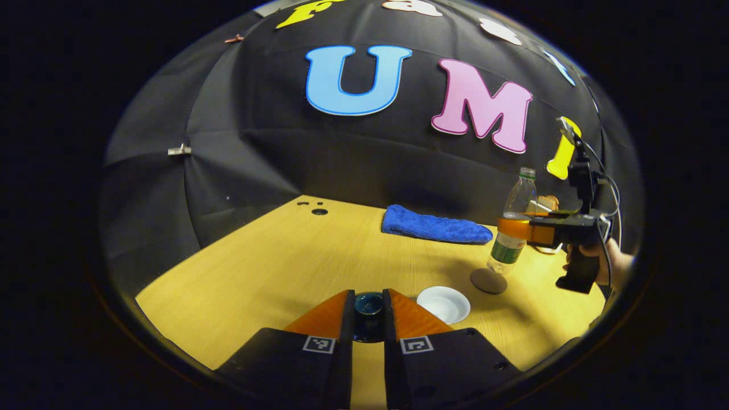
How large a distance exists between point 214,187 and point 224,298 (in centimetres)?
56.7

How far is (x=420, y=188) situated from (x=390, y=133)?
221 millimetres

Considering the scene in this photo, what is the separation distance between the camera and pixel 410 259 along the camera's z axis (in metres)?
0.37

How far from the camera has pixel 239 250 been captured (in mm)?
316

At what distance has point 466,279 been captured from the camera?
0.30 m

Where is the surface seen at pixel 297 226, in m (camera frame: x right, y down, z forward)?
(-0.182, 0.046, 0.469)

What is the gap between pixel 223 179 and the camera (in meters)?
0.55

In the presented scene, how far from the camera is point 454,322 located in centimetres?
17.0

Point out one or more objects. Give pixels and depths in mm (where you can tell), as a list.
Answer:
- wooden table (273, 267): 293 mm
- blue towel (434, 228): 507 mm
- white teacup (443, 303): 215 mm
- bottle (519, 199)
- round brown coaster (488, 281): 289 mm
- dark blue teacup lid (369, 304): 119 mm

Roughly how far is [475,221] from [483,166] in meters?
0.24

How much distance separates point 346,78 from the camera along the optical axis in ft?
1.34

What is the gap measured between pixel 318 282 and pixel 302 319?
20.9 cm

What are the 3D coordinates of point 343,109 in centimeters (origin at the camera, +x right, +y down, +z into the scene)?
(-6.1, -34.5, 46.4)

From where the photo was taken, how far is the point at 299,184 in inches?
26.16

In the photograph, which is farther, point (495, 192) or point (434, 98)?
point (495, 192)

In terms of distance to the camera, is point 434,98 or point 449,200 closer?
point 434,98

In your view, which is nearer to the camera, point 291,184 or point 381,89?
point 381,89

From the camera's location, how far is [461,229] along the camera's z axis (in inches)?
19.23
